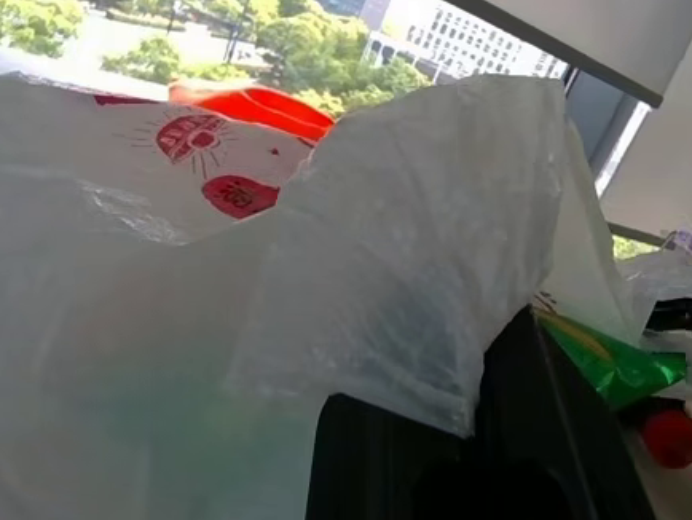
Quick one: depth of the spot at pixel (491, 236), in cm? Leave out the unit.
8.3
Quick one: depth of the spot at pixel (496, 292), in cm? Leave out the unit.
7.8
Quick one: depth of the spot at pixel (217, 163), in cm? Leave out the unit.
20.9
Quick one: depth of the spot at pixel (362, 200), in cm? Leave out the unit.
8.6
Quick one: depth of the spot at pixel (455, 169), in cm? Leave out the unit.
8.8
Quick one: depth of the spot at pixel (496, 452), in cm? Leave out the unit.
6.6
